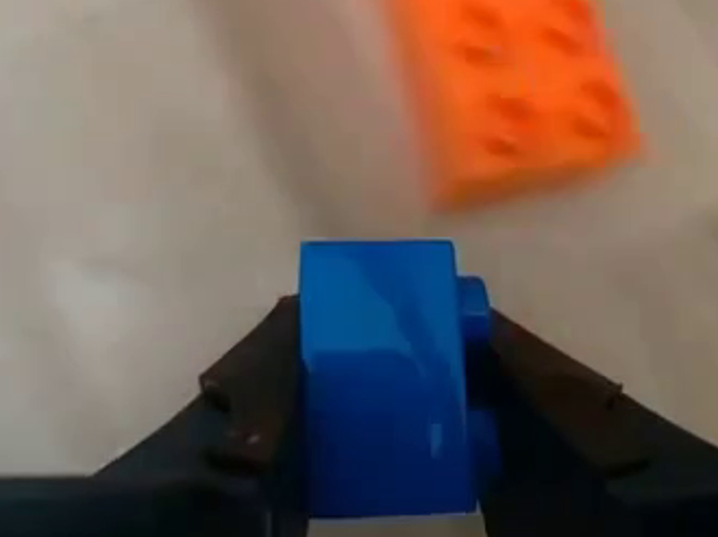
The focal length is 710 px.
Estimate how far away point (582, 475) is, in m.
0.06
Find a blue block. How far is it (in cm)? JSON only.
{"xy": [384, 375], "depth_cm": 8.0}
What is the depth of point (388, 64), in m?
0.13
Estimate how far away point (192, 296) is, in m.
0.12
